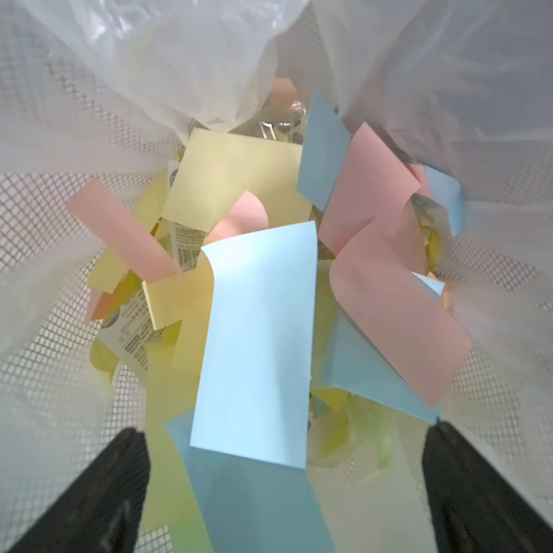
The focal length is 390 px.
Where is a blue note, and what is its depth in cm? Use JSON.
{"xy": [327, 134], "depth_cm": 19.5}
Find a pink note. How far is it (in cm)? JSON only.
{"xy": [385, 300], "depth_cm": 18.9}
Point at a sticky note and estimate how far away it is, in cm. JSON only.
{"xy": [254, 387], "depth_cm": 13.9}
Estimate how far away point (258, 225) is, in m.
0.176
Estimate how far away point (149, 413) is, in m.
0.165
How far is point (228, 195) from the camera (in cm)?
19.8
